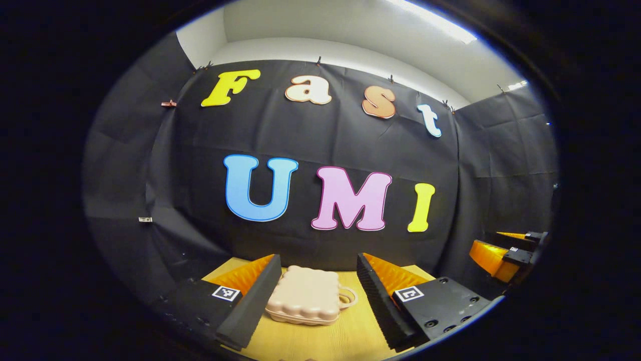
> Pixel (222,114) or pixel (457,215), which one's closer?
That's pixel (222,114).
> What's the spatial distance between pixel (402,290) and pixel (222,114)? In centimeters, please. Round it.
My estimate is 91 cm.
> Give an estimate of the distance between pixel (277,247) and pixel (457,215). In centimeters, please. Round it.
That's roughly 111 cm.
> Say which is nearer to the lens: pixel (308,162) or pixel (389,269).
Going with pixel (389,269).
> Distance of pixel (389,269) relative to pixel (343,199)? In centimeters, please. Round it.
approx 59 cm
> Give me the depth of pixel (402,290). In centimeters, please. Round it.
Looks like 6 cm.
